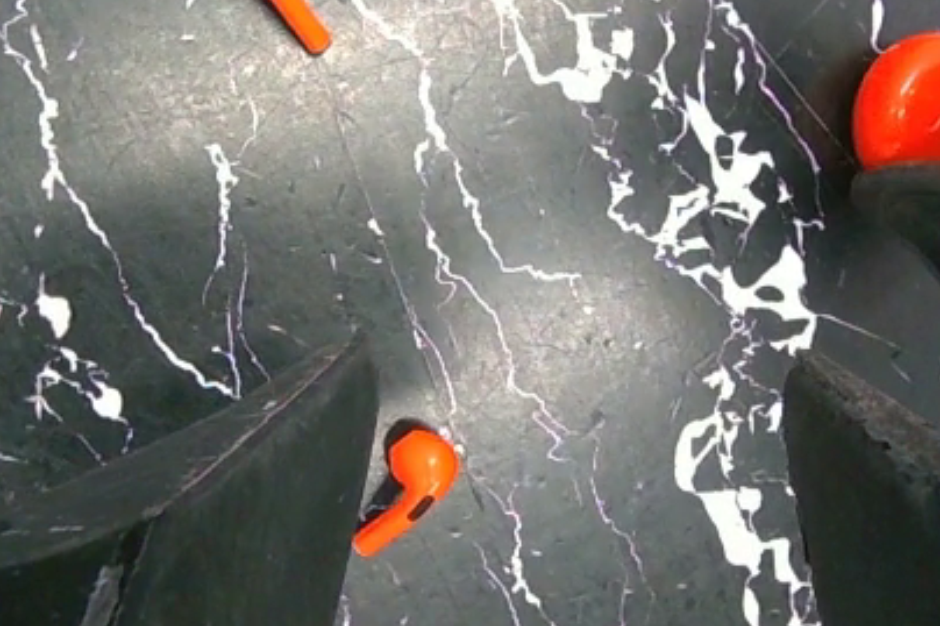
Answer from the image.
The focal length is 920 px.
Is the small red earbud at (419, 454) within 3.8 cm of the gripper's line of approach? No.
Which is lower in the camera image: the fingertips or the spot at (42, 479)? The spot at (42, 479).
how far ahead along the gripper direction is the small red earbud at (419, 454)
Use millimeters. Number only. 18
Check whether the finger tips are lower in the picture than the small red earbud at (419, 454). No.
